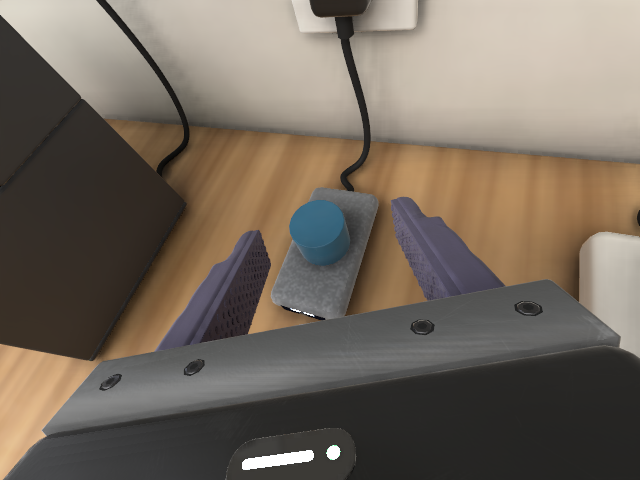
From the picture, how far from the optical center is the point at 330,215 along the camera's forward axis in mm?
227

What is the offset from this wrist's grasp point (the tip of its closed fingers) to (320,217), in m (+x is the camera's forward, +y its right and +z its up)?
(0.042, -0.004, 0.012)

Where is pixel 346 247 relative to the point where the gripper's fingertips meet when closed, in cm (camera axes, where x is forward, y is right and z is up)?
(5.4, 1.5, -0.9)

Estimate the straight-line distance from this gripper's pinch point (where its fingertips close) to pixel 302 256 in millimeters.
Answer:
70

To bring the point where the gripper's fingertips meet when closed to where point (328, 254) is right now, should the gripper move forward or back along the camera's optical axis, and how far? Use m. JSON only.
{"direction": "forward", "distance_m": 0.042}

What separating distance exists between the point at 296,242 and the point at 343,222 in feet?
0.115

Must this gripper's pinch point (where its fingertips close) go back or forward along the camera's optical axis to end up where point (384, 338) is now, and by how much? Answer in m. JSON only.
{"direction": "back", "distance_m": 0.120}

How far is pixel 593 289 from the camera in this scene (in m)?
0.190

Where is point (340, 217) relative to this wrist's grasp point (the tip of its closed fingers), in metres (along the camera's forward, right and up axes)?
(0.039, 0.010, 0.012)

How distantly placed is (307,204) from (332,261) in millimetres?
46

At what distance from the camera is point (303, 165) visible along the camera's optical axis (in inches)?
12.75

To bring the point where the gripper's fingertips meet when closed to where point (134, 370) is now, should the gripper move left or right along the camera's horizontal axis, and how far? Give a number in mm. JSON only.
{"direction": "left", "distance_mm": 48}

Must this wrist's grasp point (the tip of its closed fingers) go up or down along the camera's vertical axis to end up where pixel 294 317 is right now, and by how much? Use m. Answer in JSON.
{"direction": "down", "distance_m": 0.063}

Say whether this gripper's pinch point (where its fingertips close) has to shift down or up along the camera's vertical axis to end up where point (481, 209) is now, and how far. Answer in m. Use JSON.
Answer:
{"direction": "up", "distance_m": 0.021}

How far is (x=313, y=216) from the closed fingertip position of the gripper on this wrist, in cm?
4.7

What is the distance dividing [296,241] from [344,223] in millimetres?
35

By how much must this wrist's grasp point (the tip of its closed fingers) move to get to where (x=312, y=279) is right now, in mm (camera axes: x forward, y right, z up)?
(54, -10, -33)

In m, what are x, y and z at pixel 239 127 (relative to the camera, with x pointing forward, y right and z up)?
(0.376, -0.093, 0.131)

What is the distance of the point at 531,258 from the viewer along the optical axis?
232mm

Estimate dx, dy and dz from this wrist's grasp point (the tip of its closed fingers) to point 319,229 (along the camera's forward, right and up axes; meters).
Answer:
(0.038, -0.005, 0.004)
